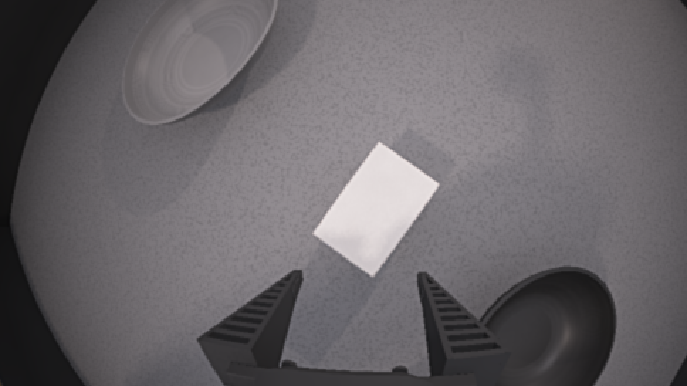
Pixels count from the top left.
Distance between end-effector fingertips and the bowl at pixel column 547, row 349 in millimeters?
180
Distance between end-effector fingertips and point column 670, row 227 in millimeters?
347
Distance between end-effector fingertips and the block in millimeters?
38
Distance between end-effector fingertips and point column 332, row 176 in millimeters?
82
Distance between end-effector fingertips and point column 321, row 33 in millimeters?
200
